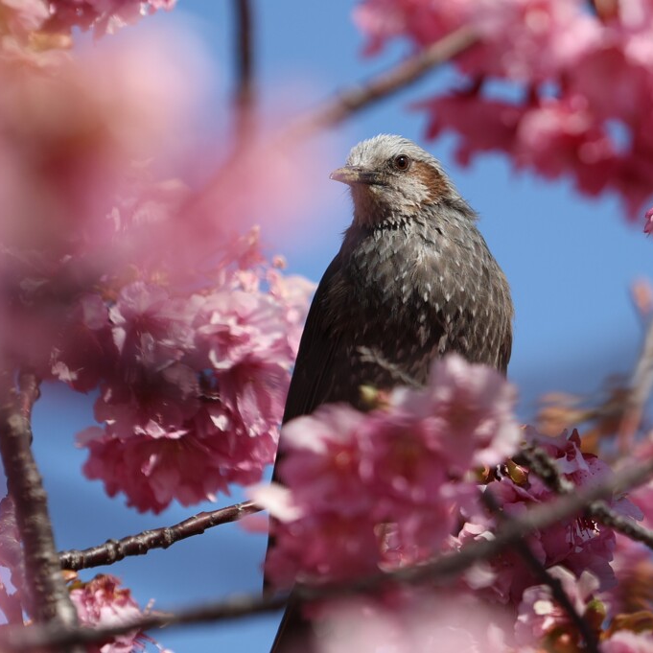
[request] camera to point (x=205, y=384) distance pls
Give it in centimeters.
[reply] The distance between the camera and point (x=205, y=384) comes out to 68.8 centimetres.
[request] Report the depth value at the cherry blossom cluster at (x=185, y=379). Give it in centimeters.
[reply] The camera is separated from the cherry blossom cluster at (x=185, y=379) by 67.6 centimetres.
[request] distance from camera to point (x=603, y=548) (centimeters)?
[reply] From where the picture was taken, point (x=603, y=548) is about 60.5 centimetres away.
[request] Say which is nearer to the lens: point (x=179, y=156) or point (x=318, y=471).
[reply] Of point (x=179, y=156) and point (x=318, y=471), the lower depth value goes to point (x=179, y=156).
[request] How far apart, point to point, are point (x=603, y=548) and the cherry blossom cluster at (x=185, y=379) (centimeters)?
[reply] The segment joining point (x=603, y=548) and the cherry blossom cluster at (x=185, y=379) has a length of 18.6 centimetres.
